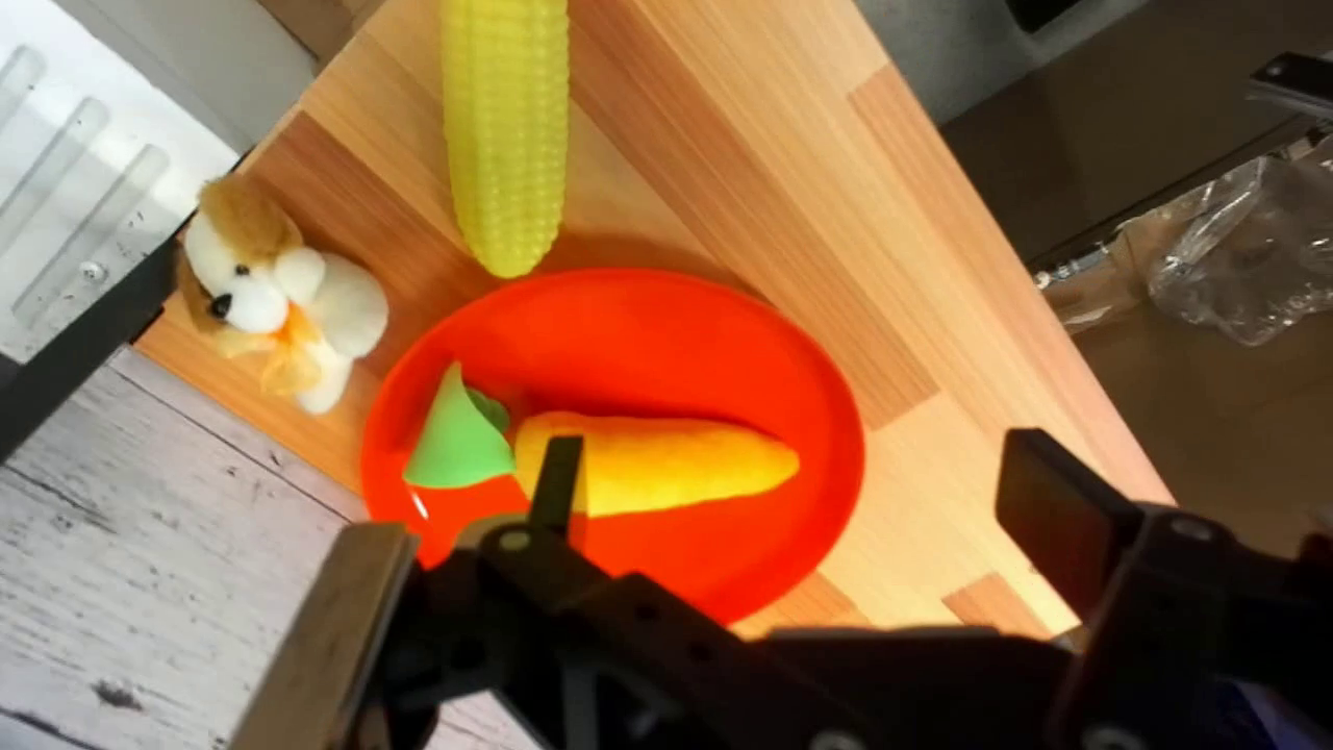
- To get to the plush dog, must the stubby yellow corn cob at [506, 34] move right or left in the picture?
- left
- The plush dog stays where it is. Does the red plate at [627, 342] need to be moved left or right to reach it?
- left
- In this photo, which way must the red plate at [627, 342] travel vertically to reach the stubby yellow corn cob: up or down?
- up
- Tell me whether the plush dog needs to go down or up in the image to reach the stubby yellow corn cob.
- up
